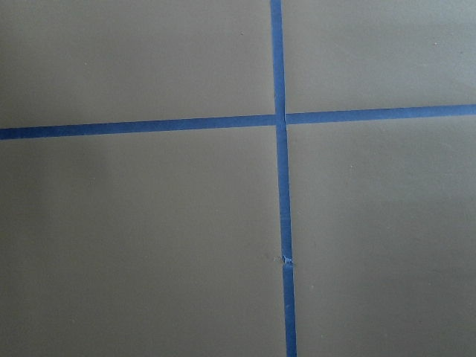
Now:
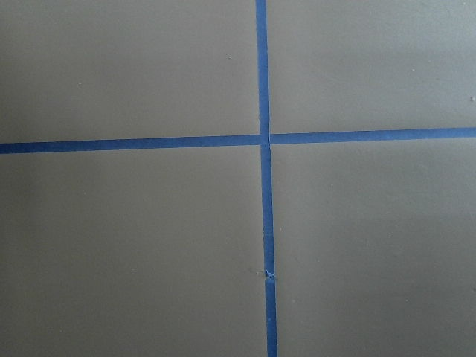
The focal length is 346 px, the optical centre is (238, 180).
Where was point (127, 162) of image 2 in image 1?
[137, 146]
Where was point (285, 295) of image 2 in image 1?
[303, 281]
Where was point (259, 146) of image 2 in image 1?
[274, 127]
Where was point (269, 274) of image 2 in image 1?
[287, 260]
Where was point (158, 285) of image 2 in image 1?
[172, 272]
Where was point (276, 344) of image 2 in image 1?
[294, 331]
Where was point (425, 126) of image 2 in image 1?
[449, 103]
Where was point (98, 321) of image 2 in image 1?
[111, 311]
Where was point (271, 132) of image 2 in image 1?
[287, 111]
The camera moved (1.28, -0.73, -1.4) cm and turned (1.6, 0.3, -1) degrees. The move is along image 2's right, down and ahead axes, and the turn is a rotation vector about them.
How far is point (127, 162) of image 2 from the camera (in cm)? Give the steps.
Same point in image 1: (137, 146)
Lens distortion: small
Corrected for the turn = (137, 146) rotated by (-1.6, -0.3, 1) degrees = (136, 154)
Parallax in x = 136 − 127 = 9 px, too small to triangulate
Depth ≈ 33.5 cm
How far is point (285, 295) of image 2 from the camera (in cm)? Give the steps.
Same point in image 1: (303, 281)
Lens distortion: small
Corrected for the turn = (303, 281) rotated by (-1.6, -0.3, 1) degrees = (300, 293)
Parallax in x = 300 − 285 = 15 px
Pixels from centre = 300 − 238 = 62 px
Depth = (focal length × move right − pixels from centre × move ahead) / parallax = (346 × 1.28 − 62 × (-1.4)) / 15 = (442.88 − (-86.8)) / 15 = 529.68 / 15 = 35.3 cm
